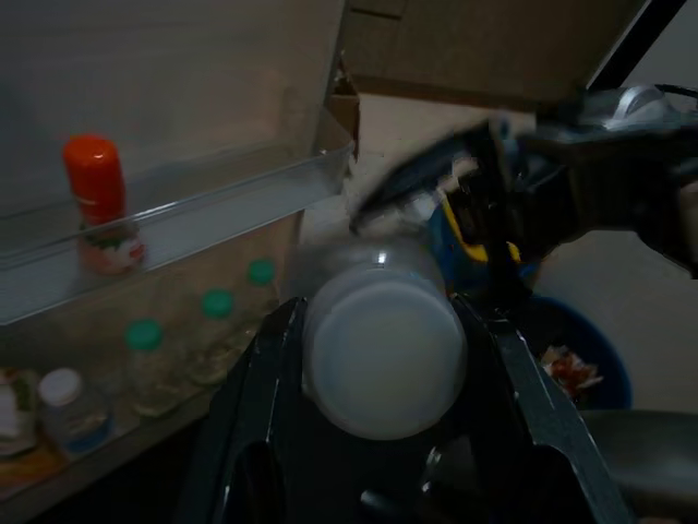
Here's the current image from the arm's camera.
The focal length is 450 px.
Work out whether the point at x=161, y=263 or the point at x=298, y=344 is the more distant one. Reply in plain English.

My answer is the point at x=161, y=263.

22 centimetres: is the point at x=144, y=165 farther than that from the camera? Reply YES or NO.

YES

Judging from the image, how far is the point at x=26, y=463 from the point at x=161, y=263? Roughly is fine. Reply in plain English.

Looks like 28 centimetres.

camera to the point at x=40, y=389 distance pls
Roughly is fine. Reply in plain English.

That's 37 centimetres.

The point at x=298, y=344 is how far from the point at x=273, y=42? Roughly is fine. Reply in plain English.

approx 34 centimetres

I'd like to know how much farther the point at x=273, y=42 is than the point at x=481, y=221 from where the camera is. Roughly is fine. Reply in plain English.

Around 13 centimetres, I think.

The point at x=40, y=389 to the point at x=144, y=165, how far? Roughly is fine. Reply in plain English.

It's about 21 centimetres.

distance camera the point at x=26, y=463
Roughly is fine. Reply in plain English.

It's about 42 centimetres away.

